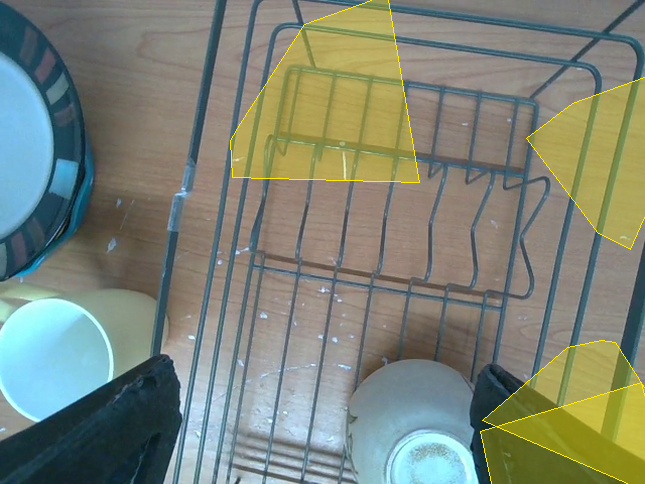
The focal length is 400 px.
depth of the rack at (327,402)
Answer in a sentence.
Looking through the camera, the rack at (327,402) is about 33.7 centimetres away.
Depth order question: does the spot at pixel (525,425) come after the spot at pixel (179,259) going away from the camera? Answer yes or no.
no
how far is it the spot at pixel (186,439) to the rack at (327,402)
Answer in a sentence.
The rack at (327,402) lies at a distance from the spot at pixel (186,439) of about 13.0 centimetres.
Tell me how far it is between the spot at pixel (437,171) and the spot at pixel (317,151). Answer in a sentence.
The spot at pixel (437,171) and the spot at pixel (317,151) sit about 10.1 centimetres from each other.
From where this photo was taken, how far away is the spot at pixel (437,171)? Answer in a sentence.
In camera coordinates, the spot at pixel (437,171) has a depth of 32.6 centimetres.
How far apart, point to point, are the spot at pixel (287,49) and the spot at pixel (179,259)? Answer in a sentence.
Between the spot at pixel (287,49) and the spot at pixel (179,259), the distance is 20.3 centimetres.
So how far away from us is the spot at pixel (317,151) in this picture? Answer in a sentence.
The scene depth at the spot at pixel (317,151) is 33.4 centimetres.
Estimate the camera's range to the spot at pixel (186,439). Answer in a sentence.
The camera sees the spot at pixel (186,439) at a depth of 34.7 centimetres.
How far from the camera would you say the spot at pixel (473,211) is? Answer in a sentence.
In this image, the depth of the spot at pixel (473,211) is roughly 32.5 centimetres.
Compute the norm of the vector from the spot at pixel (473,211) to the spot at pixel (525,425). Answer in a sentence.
Measured in 3D, the distance from the spot at pixel (473,211) to the spot at pixel (525,425) is 27.7 centimetres.
